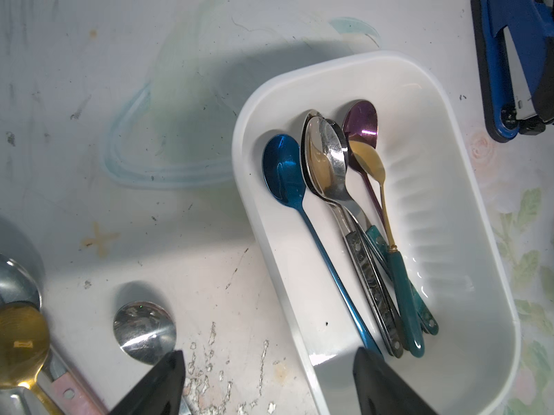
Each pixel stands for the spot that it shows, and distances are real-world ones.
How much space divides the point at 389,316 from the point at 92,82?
0.293m

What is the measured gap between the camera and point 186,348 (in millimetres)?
171

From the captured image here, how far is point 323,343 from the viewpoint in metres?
0.197

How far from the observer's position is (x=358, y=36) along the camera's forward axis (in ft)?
0.767

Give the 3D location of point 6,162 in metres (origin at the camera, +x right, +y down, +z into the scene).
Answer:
(-0.182, -0.028, 0.152)

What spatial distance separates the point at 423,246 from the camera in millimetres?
219

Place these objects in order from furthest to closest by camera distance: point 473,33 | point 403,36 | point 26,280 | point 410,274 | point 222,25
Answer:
point 473,33 → point 403,36 → point 410,274 → point 222,25 → point 26,280

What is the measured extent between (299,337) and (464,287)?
158 millimetres

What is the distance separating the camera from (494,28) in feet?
0.866

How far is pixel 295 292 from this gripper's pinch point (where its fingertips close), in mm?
104

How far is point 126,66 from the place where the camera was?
0.176 meters

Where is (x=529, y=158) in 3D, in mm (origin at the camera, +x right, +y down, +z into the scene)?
(295, -53, 283)

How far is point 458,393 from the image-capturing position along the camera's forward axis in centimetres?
17.5

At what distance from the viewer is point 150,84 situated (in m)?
0.180

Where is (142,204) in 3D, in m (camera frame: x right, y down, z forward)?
(-0.100, -0.001, 0.171)

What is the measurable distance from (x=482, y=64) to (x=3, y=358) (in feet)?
1.548

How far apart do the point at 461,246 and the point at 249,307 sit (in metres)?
0.176

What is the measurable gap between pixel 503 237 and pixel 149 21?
0.396m

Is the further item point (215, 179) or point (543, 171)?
point (543, 171)

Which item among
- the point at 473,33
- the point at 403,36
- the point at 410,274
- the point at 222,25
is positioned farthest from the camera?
the point at 473,33

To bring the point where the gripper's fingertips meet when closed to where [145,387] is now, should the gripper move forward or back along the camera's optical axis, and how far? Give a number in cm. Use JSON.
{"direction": "back", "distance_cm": 2.5}

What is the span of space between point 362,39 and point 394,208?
156mm

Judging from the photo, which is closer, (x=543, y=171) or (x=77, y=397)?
(x=77, y=397)

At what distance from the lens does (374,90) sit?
184 mm

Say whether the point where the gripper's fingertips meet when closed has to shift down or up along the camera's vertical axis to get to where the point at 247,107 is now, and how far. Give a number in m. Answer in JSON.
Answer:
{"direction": "up", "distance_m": 0.106}

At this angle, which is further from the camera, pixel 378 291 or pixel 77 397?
pixel 378 291

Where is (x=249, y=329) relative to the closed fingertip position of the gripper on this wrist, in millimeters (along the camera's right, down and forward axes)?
(-20, 39, 91)
